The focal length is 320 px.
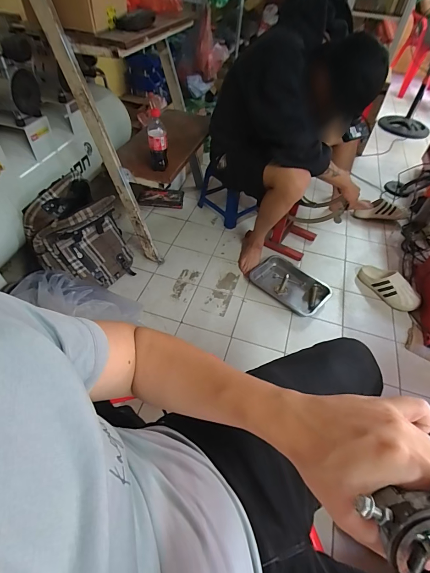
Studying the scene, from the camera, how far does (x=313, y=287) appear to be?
131.6 cm

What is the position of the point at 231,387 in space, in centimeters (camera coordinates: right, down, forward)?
(1.5, 9.4, 29.5)

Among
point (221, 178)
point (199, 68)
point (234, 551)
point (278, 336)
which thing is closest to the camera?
point (234, 551)

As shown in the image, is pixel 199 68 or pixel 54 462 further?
pixel 199 68

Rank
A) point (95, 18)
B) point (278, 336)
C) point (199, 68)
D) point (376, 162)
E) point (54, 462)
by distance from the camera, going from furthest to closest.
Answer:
point (376, 162)
point (199, 68)
point (278, 336)
point (95, 18)
point (54, 462)

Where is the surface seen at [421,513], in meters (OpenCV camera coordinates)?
(0.111, 0.122, 0.170)

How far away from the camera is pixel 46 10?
69.9 cm

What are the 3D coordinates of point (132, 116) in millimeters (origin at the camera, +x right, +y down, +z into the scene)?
(-454, -931, 1744)

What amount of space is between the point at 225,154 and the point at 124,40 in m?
0.503

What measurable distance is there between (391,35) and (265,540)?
9.409 ft

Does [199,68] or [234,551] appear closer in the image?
[234,551]

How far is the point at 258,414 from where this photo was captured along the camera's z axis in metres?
0.268

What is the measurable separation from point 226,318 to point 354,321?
495mm

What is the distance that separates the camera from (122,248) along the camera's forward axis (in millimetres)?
1220

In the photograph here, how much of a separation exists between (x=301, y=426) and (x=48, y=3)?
95.7cm

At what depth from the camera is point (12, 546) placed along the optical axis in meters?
0.158

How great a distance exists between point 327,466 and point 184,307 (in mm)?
1029

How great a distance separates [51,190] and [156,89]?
4.085 ft

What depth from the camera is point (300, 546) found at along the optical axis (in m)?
0.366

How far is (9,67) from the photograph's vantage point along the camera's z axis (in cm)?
81.9

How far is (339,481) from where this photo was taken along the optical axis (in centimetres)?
20.8

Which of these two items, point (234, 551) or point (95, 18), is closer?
point (234, 551)

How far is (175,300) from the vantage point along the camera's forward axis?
4.086 feet
